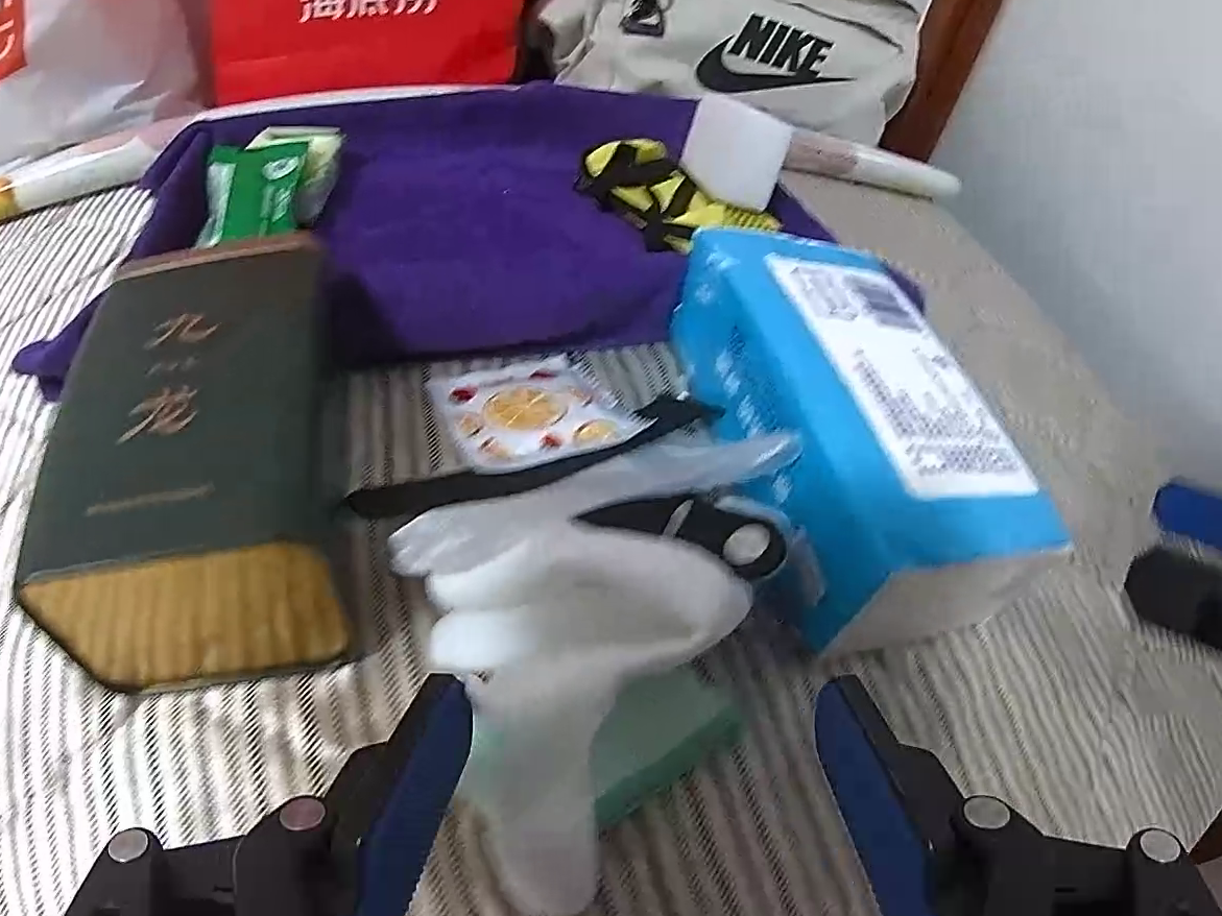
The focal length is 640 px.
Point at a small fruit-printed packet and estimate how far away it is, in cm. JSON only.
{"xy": [518, 415], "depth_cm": 22.1}
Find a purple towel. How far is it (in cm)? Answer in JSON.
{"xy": [459, 237], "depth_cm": 27.7}
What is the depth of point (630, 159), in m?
0.312
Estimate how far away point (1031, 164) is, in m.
0.521
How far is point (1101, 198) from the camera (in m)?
0.459
